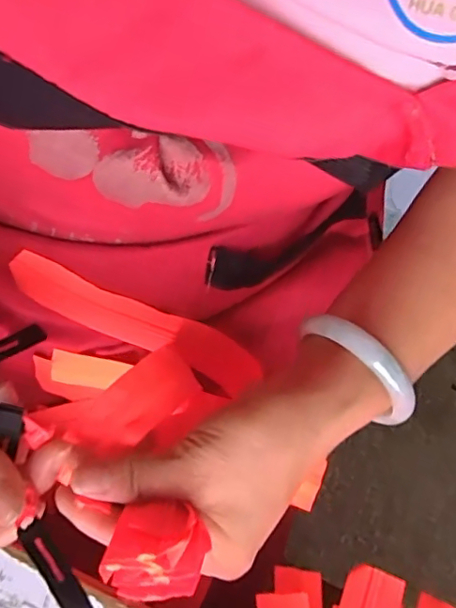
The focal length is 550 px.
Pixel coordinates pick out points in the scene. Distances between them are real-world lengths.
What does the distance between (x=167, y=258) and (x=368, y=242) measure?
160mm

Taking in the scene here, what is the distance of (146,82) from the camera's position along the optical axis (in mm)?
195

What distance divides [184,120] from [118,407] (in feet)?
0.463

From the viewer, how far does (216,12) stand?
0.188m

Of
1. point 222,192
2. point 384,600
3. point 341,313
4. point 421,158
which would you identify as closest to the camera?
point 421,158

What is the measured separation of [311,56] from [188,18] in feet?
0.148

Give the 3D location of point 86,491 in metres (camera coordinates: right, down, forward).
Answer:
(-0.063, 0.083, 0.238)

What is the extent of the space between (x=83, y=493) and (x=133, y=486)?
0.023m

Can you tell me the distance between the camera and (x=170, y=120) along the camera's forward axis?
20.4 centimetres

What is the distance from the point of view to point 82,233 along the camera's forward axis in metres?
0.313

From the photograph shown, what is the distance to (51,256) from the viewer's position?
0.315 metres

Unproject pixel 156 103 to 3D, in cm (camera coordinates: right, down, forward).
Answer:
(-2.6, -7.1, 19.9)

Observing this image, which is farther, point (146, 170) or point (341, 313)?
point (341, 313)

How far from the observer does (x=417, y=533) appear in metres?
1.059

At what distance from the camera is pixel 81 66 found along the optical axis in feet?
0.616

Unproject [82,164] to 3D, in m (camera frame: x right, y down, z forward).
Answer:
(-0.070, -0.066, 0.259)

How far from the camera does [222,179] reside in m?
0.270

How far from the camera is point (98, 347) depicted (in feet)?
1.252

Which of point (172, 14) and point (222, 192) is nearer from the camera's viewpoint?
point (172, 14)

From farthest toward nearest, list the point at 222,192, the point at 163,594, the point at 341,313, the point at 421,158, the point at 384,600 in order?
the point at 384,600 → the point at 341,313 → the point at 222,192 → the point at 421,158 → the point at 163,594

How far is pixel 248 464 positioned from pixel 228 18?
171mm

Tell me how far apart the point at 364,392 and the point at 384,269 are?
0.079 m

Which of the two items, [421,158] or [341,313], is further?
[341,313]
